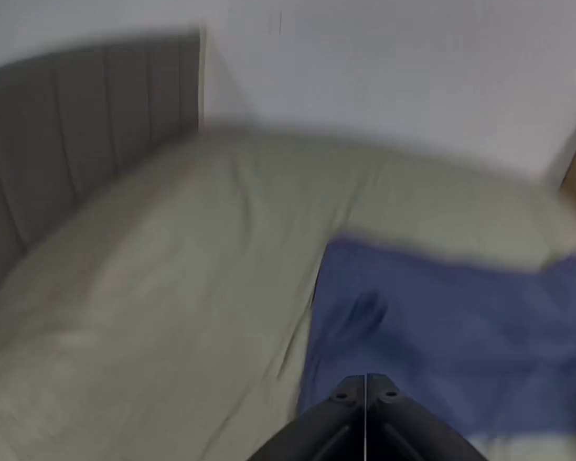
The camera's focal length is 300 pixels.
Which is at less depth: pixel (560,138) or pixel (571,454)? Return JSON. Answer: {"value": "pixel (571,454)"}
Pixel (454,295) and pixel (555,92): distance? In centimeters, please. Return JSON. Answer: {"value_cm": 102.0}
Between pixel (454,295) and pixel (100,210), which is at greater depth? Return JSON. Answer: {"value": "pixel (100,210)"}
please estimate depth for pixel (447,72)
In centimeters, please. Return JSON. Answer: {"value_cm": 83.2}
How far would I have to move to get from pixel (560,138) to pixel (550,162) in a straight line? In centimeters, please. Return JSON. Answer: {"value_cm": 11.8}
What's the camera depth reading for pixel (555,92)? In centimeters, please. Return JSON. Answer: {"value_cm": 71.9}
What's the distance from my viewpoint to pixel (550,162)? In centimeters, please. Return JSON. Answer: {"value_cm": 87.0}
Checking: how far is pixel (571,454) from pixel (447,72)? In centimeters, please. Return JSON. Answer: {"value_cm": 108.2}
